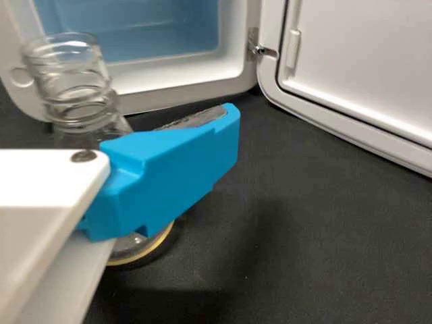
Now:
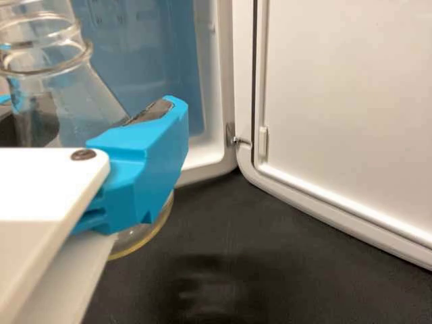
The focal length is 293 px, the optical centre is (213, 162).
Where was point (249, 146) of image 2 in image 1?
[275, 56]
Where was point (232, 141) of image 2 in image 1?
[254, 50]
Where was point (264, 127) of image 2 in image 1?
[296, 31]
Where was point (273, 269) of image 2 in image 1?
[298, 188]
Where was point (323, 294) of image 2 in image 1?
[353, 213]
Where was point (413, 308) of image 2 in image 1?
out of view
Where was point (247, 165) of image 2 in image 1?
[269, 81]
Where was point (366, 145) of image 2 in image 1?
[426, 46]
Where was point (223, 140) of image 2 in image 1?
[244, 51]
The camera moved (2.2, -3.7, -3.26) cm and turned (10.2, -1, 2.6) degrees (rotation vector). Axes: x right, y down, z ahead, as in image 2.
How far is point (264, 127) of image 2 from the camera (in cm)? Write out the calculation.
Match in image 1: (296, 31)
Lens distortion: small
With the camera's turn undone = (296, 31) rotated by (-10.2, 1, -2.6) degrees = (292, 86)
Shift in y = 86 − 127 = -41 px
Pixels from centre = 86 − 162 = -76 px
Depth = (focal length × move down − pixels from centre × move ahead) / shift = (293 × (-3.7) − (-76) × (-3.26)) / (-41) = (-1084.1 − 247.76) / (-41) = -1331.86 / (-41) = 32.5 cm
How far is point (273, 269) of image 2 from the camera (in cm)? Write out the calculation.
Match in image 1: (298, 188)
Lens distortion: small
With the camera's turn undone = (298, 188) rotated by (-10.2, 1, -2.6) degrees = (309, 238)
Shift in x = 309 − 273 = 36 px
Pixels from centre = 309 − 213 = 96 px
Depth = (focal length × move right − pixels from centre × move ahead) / shift = (293 × 2.2 − 96 × (-3.26)) / 36 = (644.6 − (-312.96)) / 36 = 957.56 / 36 = 26.6 cm
